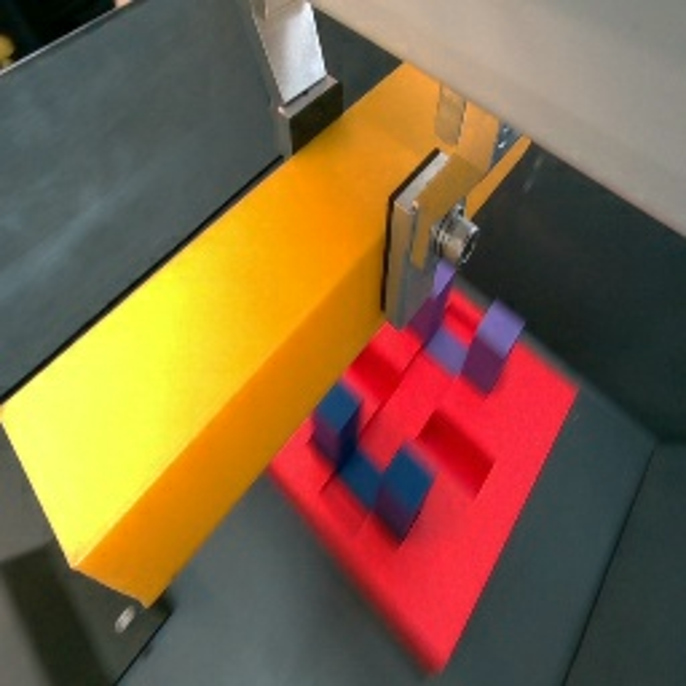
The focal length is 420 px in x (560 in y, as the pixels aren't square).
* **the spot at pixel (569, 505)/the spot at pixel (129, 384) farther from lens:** spot at pixel (569, 505)
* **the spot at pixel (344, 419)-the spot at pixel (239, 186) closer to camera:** spot at pixel (344, 419)
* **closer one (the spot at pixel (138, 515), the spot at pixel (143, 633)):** spot at pixel (138, 515)
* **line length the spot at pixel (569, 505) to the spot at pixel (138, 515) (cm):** 42.6
